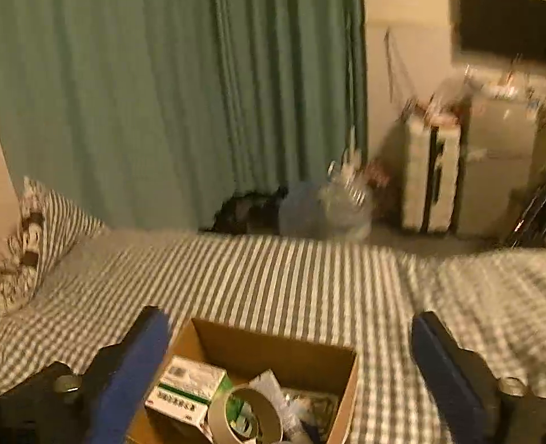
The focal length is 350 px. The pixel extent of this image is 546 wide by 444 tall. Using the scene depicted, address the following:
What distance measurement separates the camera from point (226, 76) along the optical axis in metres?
2.12

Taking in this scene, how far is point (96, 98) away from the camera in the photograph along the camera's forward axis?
1.13 meters

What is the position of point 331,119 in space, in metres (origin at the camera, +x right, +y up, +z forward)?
(0.369, 0.649, 2.155)

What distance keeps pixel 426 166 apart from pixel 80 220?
152.7 cm

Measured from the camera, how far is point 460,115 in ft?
5.23

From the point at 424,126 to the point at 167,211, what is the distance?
52.30 inches

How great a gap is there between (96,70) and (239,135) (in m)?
1.28

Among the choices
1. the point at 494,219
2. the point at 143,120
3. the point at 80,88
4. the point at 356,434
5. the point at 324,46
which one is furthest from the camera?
the point at 324,46

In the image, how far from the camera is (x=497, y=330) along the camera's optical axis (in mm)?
432

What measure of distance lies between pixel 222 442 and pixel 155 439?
11.9cm

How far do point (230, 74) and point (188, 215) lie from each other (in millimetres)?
959

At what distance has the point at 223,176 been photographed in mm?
2300

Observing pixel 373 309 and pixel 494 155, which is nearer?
pixel 373 309

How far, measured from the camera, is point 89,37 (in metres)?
1.03

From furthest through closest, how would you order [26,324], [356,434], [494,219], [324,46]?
[324,46], [494,219], [26,324], [356,434]

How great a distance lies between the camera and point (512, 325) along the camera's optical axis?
0.43 meters

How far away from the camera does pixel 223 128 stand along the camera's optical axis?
2268 mm

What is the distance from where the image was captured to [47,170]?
3.176ft

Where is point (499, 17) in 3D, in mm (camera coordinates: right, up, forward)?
(1250, 1144, 1417)

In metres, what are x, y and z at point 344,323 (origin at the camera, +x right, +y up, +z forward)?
(0.110, -0.158, 0.526)

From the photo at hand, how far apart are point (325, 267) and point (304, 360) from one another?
266 mm

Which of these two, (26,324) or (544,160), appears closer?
(26,324)

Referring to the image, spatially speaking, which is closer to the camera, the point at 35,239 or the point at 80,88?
the point at 35,239
